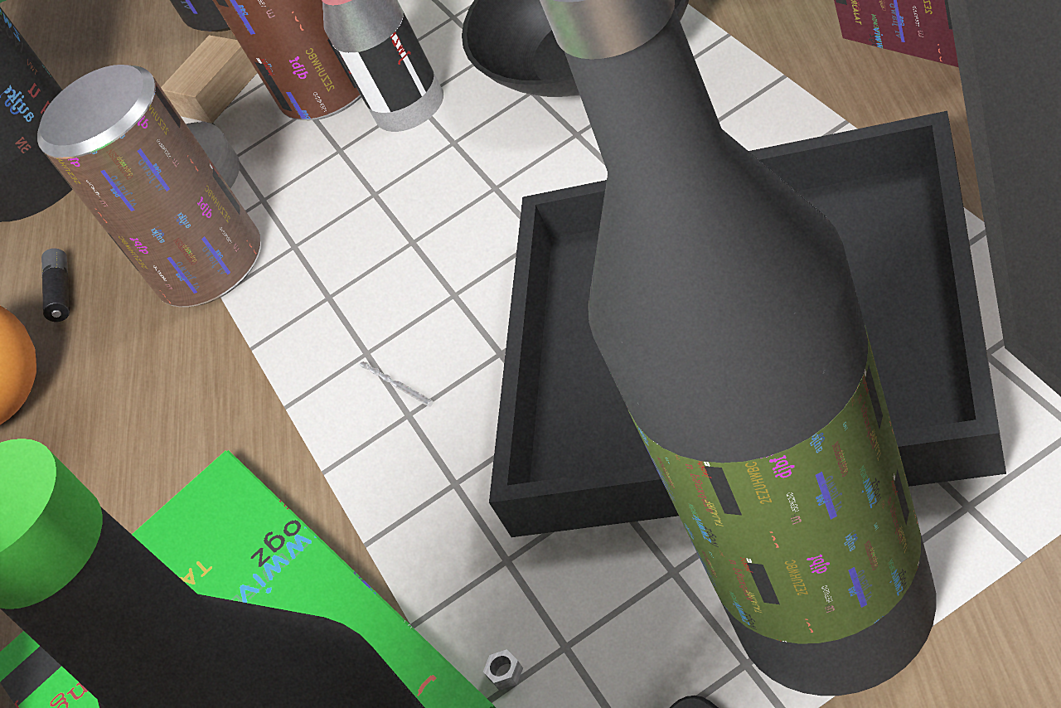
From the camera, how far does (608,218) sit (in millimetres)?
393

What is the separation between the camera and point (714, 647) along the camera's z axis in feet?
1.83

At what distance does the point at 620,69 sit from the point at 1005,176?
125 mm

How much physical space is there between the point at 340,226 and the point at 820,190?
0.26 m

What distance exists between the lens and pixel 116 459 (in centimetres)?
74.1

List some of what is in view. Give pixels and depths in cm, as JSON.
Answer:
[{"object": "bottle", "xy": [745, 366], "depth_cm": 39.4}, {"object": "nut", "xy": [496, 663], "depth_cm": 58.4}]

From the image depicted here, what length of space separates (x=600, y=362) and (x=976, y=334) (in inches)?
6.70

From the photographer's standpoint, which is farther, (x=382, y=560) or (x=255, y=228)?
(x=255, y=228)

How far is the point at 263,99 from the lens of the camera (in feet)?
2.96

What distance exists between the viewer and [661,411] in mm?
416

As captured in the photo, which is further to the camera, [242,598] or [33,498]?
[242,598]

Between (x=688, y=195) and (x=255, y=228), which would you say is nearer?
(x=688, y=195)

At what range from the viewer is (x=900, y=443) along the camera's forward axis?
556 millimetres

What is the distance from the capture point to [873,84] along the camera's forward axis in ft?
2.38

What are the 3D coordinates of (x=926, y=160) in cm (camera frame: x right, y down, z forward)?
(18.2, -8.9, 67.2)

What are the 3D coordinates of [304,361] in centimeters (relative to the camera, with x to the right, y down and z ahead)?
(-11.4, 0.4, 73.9)

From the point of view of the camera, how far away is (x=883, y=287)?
25.14 inches

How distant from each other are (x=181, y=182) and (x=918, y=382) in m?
0.38
